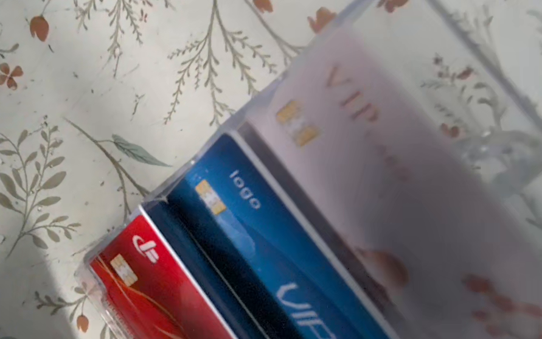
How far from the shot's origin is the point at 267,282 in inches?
5.10

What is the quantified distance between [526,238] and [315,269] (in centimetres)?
4.3

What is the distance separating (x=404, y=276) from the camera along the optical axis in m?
0.130

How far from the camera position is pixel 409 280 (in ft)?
0.426

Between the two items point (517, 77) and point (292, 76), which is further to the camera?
point (517, 77)

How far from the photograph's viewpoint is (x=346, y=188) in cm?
12.8

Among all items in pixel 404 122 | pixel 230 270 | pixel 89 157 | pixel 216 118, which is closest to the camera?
pixel 404 122

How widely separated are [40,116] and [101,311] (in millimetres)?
85

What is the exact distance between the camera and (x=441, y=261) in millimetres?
123

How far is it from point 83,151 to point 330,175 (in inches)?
4.08

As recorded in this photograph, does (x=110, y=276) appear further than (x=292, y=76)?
Yes

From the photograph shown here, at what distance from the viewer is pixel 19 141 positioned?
6.15 inches

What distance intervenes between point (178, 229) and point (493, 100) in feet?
0.623

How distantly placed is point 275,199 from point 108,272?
7.1 centimetres

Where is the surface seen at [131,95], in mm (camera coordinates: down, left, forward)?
(-32, 63, 182)

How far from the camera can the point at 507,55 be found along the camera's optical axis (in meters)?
0.269

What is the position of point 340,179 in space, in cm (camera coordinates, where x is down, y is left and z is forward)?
(0.3, -1.7, 12.7)

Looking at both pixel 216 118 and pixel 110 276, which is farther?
pixel 216 118

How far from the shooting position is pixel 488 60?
0.866ft

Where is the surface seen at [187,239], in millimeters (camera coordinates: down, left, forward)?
(21, 27, 133)

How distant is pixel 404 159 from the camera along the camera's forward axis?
0.378 ft

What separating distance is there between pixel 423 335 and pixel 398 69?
72mm

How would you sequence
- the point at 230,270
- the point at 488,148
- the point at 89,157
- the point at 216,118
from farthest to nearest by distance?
1. the point at 488,148
2. the point at 216,118
3. the point at 89,157
4. the point at 230,270
